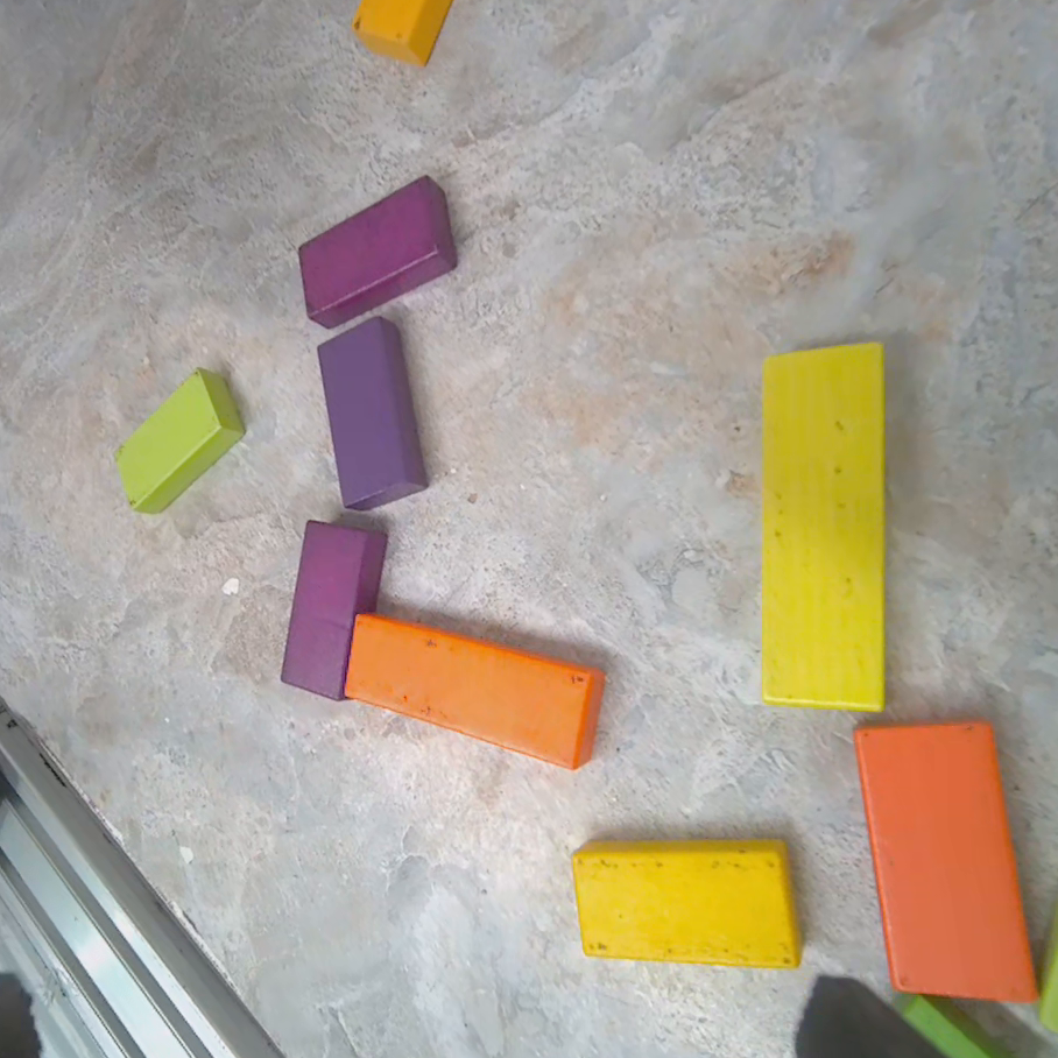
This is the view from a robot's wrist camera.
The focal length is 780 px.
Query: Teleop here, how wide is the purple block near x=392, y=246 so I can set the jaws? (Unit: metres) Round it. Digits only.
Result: 0.03
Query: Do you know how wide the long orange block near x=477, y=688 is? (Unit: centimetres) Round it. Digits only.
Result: 3
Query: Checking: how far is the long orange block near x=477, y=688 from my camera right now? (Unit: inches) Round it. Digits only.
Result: 10
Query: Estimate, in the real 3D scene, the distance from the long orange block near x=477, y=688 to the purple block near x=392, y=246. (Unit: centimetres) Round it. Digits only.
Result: 15
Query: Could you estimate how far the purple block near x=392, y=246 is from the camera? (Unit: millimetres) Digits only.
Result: 291
